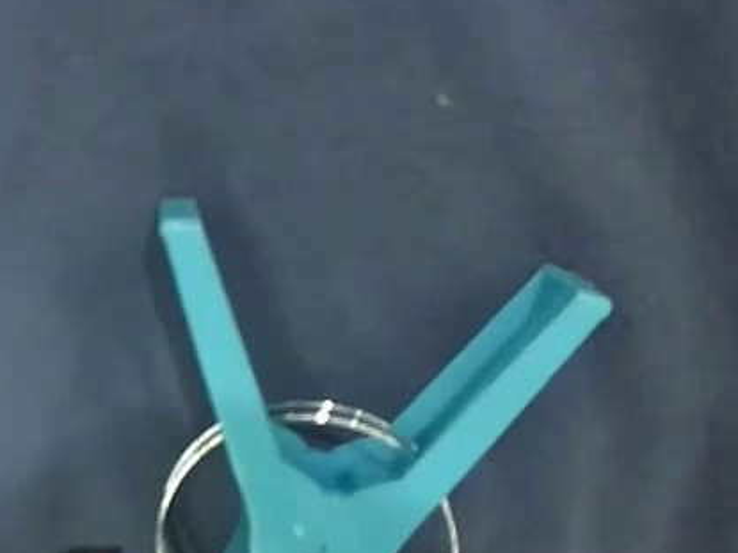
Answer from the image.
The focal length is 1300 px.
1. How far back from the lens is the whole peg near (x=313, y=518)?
The estimated depth of the whole peg near (x=313, y=518) from the camera is 239 millimetres.
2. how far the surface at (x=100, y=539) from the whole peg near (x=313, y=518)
The vector from the surface at (x=100, y=539) to the whole peg near (x=313, y=518) has a length of 43 millimetres.
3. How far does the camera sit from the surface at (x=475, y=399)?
The camera is separated from the surface at (x=475, y=399) by 244 millimetres.
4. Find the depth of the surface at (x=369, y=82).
The camera sees the surface at (x=369, y=82) at a depth of 237 millimetres.
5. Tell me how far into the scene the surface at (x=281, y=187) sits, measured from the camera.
In this image, the depth of the surface at (x=281, y=187) is roughly 238 millimetres.
